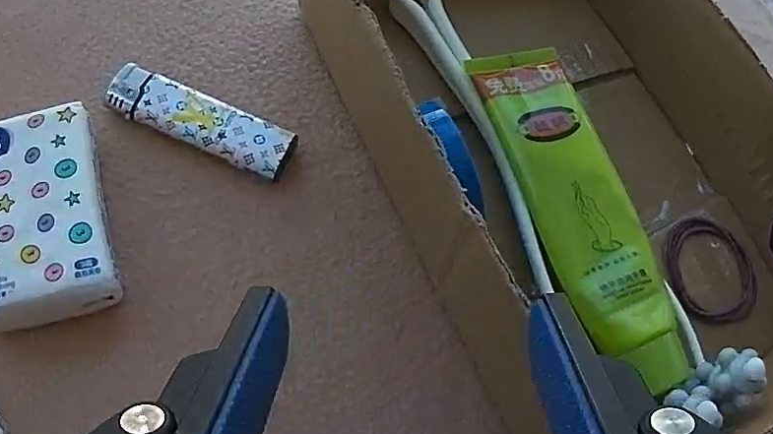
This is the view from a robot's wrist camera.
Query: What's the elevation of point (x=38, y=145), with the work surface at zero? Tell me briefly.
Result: It's 2.9 cm up.
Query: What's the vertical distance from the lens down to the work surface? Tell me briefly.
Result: It's 21.3 cm up.
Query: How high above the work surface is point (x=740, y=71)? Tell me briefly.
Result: Its height is 5.6 cm.
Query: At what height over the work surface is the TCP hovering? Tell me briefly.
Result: I'd estimate 8.8 cm.
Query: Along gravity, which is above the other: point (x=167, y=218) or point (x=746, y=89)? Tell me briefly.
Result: It's point (x=746, y=89).
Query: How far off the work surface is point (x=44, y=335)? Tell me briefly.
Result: It's 0.0 cm up.
